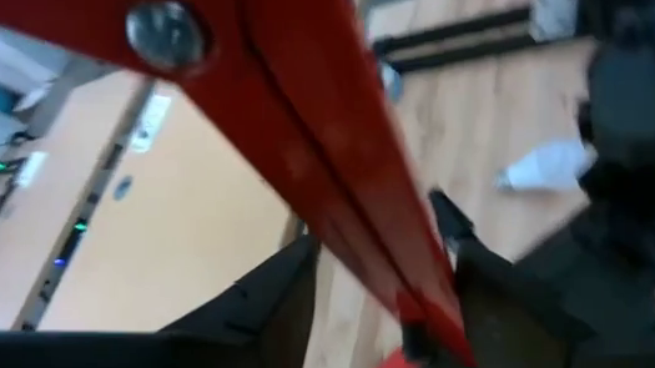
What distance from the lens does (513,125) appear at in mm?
528

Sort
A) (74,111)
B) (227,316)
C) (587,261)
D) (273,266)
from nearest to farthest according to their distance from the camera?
(227,316), (273,266), (587,261), (74,111)

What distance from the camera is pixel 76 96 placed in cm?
201.2

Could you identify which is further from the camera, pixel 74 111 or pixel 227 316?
pixel 74 111

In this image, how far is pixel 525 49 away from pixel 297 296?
60.7 cm

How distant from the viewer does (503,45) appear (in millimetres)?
582

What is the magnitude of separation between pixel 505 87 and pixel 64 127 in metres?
1.959

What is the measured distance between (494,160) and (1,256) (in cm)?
179.7

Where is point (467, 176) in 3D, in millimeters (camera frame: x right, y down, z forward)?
(189, -10, 535)

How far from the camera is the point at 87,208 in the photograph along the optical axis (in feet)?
4.091

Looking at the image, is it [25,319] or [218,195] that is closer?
[218,195]

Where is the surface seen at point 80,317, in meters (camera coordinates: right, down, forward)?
(-0.569, 0.309, 0.951)

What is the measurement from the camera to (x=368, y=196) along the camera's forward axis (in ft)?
0.250

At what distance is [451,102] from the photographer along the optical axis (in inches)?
23.92

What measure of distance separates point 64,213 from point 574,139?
148.3 centimetres

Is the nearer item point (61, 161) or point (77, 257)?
point (77, 257)

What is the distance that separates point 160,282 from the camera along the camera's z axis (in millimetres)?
824

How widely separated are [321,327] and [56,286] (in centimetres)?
91.7

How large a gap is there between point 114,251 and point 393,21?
833mm

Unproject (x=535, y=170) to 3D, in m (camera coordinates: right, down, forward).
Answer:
(0.254, -0.017, 0.477)

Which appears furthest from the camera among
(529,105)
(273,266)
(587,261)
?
(529,105)

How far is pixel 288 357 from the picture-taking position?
0.263ft

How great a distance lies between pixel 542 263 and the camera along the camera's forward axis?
218 millimetres
